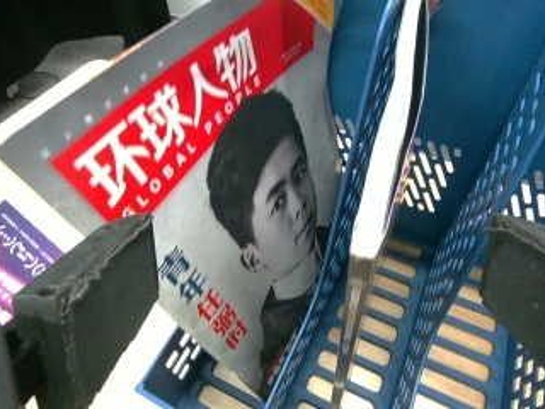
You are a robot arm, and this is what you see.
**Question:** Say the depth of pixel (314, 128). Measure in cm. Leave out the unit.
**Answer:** 30.0

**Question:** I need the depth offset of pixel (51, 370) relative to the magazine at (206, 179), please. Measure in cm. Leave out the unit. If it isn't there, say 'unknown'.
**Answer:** -14.9

